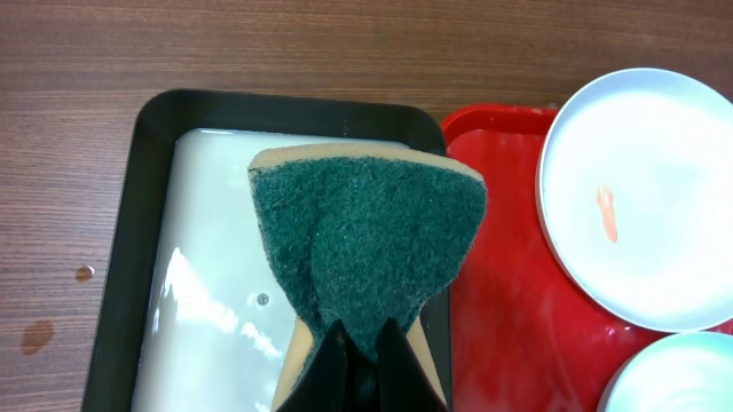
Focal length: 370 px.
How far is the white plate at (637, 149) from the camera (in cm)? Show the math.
True size ≈ 18.3 cm
Edges: (635, 69), (635, 323)
Size in the image = 323 − 69 = 254 px
Depth = focal length × true size ÷ size in the image = 370 × 18.3 ÷ 254 = 26.7 cm
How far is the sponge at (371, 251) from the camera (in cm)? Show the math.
True size ≈ 5.0 cm
Edges: (266, 251), (466, 251)
Size in the image = 466 − 266 = 200 px
Depth = focal length × true size ÷ size in the image = 370 × 5.0 ÷ 200 = 9.2 cm
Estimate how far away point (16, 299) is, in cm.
22.4
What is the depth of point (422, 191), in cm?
8.8
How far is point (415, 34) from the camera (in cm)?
30.4
